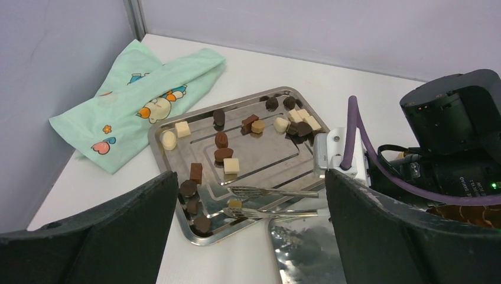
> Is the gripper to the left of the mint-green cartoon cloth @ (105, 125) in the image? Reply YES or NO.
NO
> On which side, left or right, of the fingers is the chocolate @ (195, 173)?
That's left.
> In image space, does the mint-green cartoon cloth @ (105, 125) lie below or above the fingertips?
The mint-green cartoon cloth @ (105, 125) appears above the fingertips in the camera image.
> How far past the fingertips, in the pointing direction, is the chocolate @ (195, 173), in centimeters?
About 16.0 cm, forward only.
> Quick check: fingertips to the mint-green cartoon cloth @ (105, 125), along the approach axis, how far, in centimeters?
Something like 23.6 cm.
